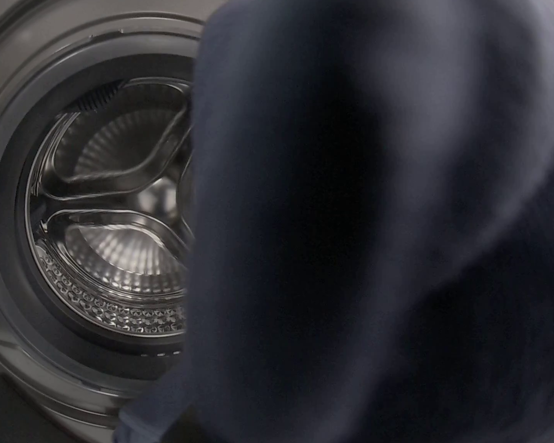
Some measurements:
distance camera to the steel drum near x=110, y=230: 13 in
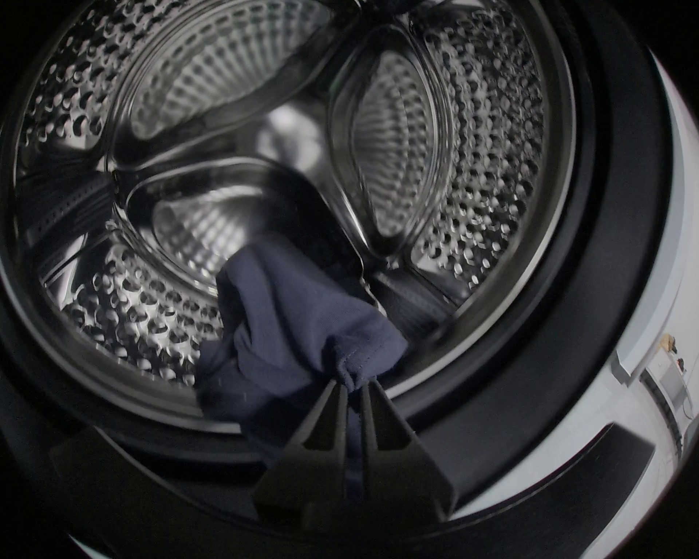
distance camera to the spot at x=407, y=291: 9 in
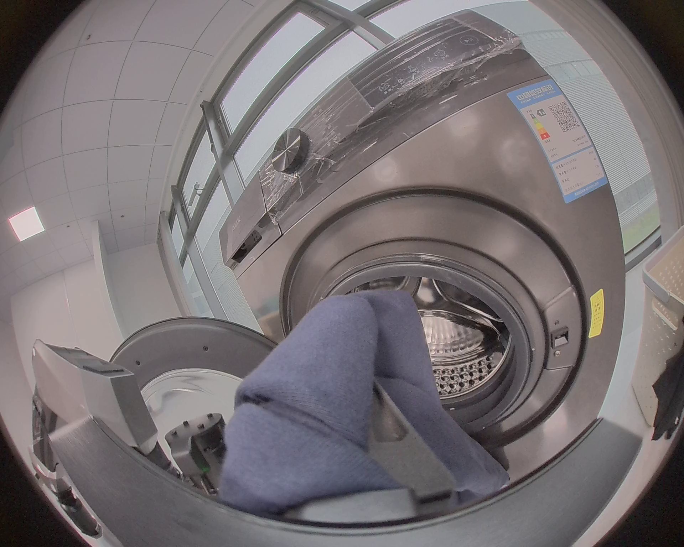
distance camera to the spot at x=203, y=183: 65 in
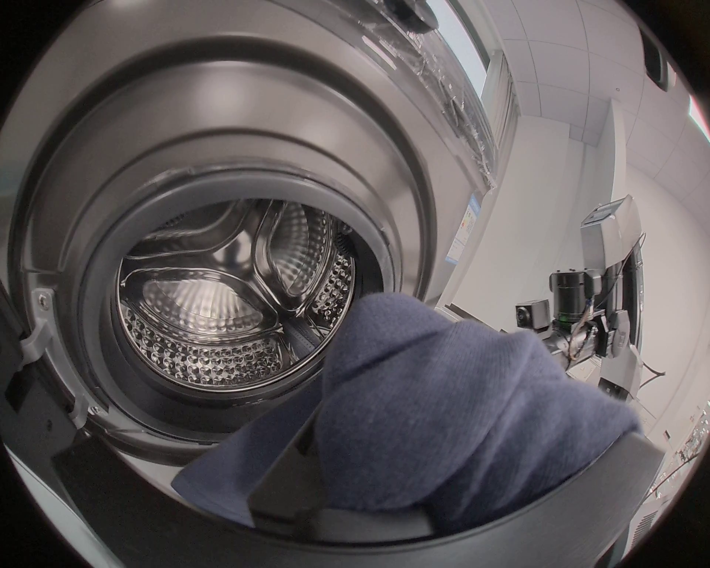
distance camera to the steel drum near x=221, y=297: 15 in
